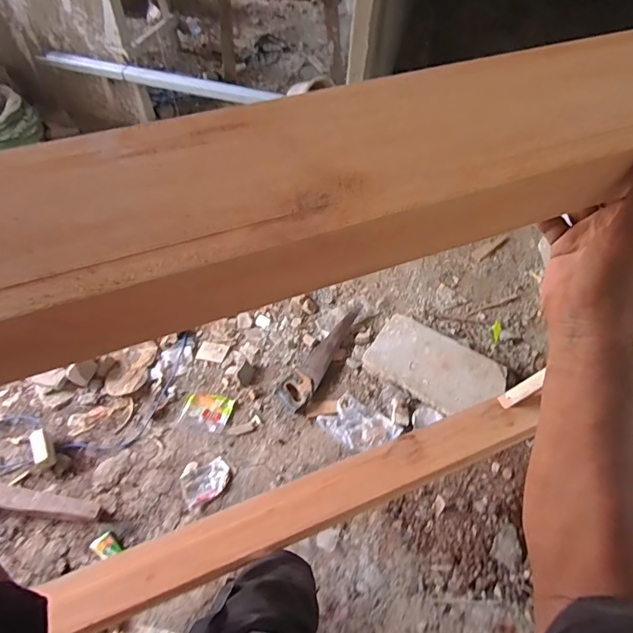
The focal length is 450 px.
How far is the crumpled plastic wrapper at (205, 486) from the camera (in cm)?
142.1
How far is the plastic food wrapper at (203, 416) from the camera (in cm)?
156.5
